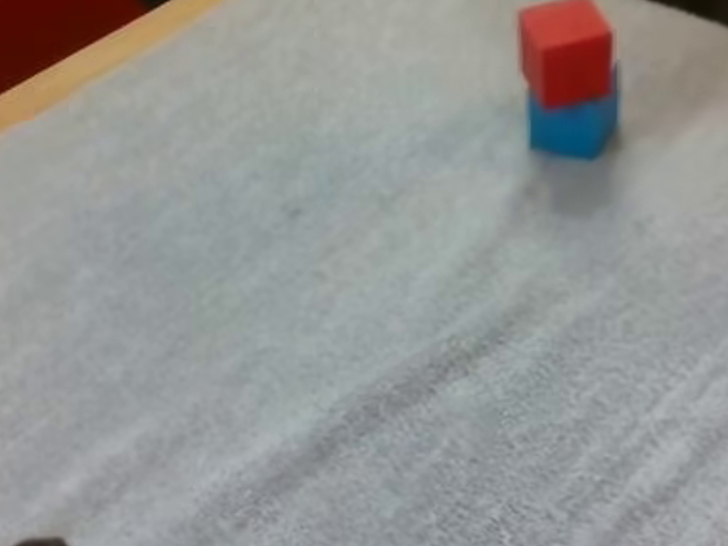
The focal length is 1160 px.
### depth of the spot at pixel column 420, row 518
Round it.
0.45 metres

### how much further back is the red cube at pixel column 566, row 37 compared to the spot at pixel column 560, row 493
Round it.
0.13 metres

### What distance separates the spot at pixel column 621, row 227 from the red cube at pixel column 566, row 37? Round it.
0.10 metres

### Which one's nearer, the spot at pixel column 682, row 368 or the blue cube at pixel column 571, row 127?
the spot at pixel column 682, row 368

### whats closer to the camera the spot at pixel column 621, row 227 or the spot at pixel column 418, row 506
the spot at pixel column 418, row 506

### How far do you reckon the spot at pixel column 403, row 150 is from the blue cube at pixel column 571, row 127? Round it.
0.09 metres

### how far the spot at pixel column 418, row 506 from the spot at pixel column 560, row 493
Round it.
0.06 metres

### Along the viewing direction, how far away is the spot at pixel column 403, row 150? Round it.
0.62 metres

